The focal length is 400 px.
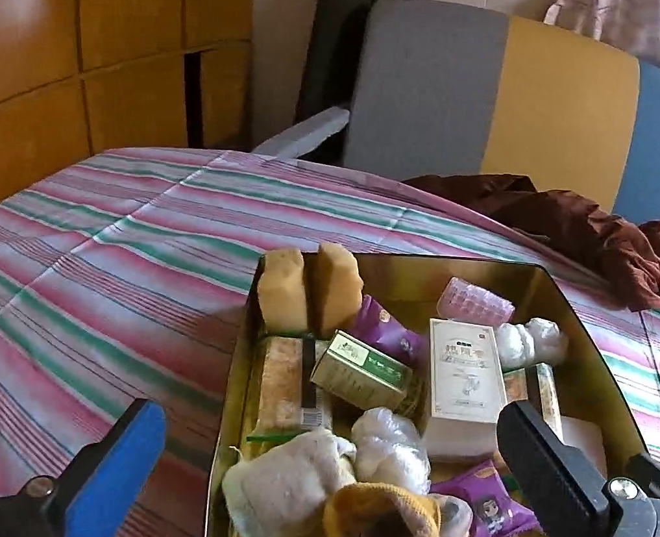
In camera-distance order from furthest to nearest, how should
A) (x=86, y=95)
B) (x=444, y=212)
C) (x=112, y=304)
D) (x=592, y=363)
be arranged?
(x=86, y=95) → (x=444, y=212) → (x=112, y=304) → (x=592, y=363)

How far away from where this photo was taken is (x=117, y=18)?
739mm

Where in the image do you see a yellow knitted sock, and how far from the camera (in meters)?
(383, 534), 0.153 meters

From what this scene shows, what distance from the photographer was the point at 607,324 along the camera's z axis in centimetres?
37.3

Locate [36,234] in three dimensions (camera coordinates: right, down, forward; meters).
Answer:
(-0.417, -0.053, 0.455)

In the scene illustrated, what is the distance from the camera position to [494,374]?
9.65 inches

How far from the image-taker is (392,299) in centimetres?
38.2

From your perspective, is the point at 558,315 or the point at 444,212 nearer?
the point at 558,315

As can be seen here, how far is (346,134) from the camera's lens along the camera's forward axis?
1077mm

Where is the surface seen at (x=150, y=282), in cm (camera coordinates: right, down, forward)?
(-18.8, 1.4, 38.9)

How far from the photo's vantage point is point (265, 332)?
12.64 inches

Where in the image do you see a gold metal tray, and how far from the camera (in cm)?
(583, 371), 27.6 cm

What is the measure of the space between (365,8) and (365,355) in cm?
113.4

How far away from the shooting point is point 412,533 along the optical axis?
0.469 feet

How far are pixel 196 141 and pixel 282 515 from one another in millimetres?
1231

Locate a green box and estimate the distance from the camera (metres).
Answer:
[361,373], 0.252 metres

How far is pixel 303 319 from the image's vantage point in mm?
321

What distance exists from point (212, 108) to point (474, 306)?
1.164 metres

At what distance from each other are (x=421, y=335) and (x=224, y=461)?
0.606 feet

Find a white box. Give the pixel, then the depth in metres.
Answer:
[464,369], 0.248 metres

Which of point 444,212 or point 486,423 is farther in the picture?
point 444,212
